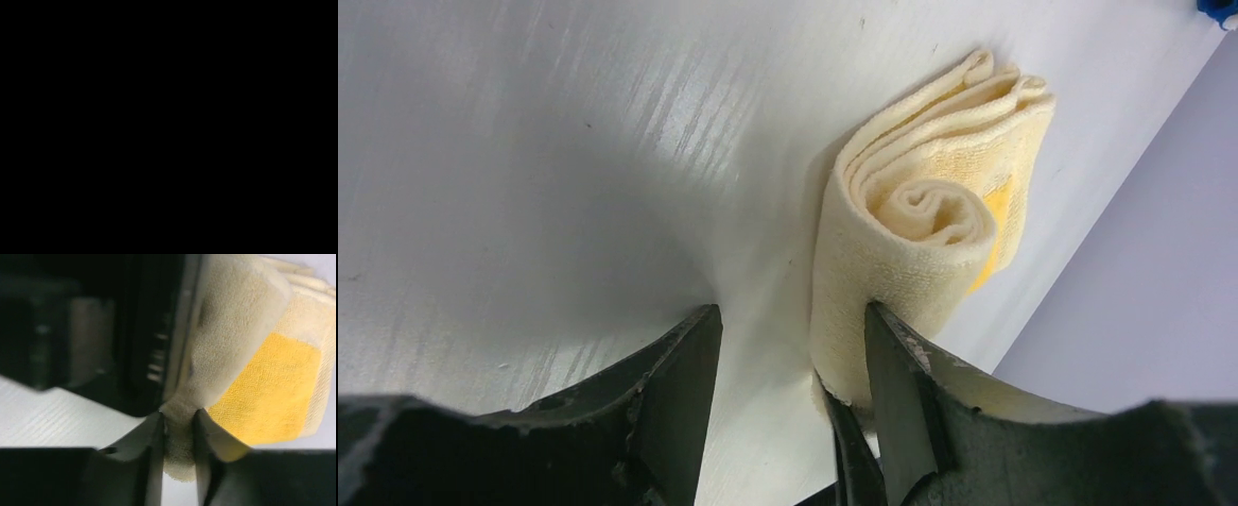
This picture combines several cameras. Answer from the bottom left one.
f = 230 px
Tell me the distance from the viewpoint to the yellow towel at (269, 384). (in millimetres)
171 millimeters
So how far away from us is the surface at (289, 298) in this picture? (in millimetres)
122 millimeters
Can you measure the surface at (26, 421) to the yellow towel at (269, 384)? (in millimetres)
165 millimeters
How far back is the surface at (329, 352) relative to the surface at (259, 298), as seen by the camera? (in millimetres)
58 millimeters
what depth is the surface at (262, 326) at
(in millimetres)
121 millimeters
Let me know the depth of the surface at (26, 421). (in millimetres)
136 millimeters
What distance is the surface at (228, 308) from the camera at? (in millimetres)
116 millimeters
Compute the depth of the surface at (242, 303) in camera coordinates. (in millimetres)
115 millimeters
